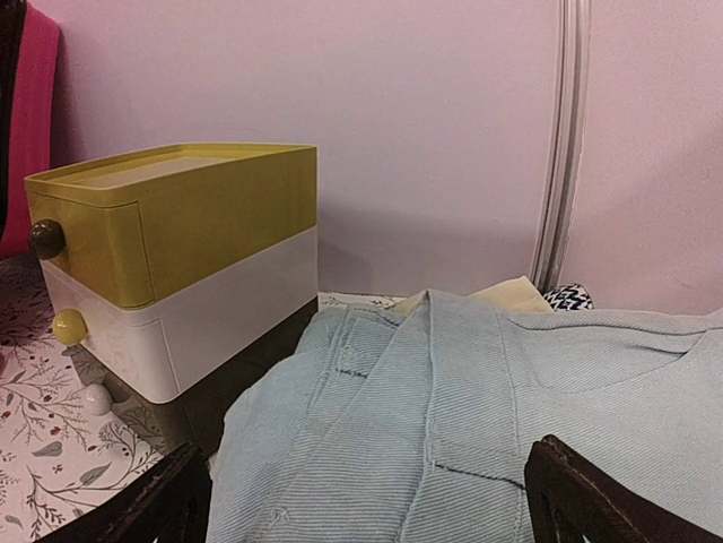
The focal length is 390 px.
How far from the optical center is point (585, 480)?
67 millimetres

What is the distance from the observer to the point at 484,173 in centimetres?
46.1

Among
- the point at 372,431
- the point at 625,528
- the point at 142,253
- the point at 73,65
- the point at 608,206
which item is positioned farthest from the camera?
the point at 73,65

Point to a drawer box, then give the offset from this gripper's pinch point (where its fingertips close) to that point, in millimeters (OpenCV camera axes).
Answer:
(181,260), offset (-111, -57, 120)

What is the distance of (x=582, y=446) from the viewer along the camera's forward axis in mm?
129

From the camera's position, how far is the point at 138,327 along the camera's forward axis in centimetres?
19.6

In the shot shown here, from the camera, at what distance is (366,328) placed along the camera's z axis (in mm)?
181

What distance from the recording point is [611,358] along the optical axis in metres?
0.173

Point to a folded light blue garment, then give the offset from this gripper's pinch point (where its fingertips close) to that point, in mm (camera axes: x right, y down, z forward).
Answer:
(473, 407), offset (43, 3, 49)

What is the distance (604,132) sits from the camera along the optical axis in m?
0.354

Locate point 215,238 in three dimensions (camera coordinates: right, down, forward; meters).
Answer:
(-0.096, -0.020, 0.237)

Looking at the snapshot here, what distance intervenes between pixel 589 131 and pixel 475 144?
0.146 meters

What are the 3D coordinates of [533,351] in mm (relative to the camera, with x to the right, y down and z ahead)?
(90, 43, 187)

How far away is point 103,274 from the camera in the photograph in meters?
0.190

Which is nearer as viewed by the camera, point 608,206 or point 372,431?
point 372,431

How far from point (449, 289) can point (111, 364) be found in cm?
42.4

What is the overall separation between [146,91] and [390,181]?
37.1 centimetres

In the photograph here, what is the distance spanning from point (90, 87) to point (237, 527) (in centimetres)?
62.5

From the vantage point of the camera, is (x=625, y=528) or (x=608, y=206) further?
(x=608, y=206)
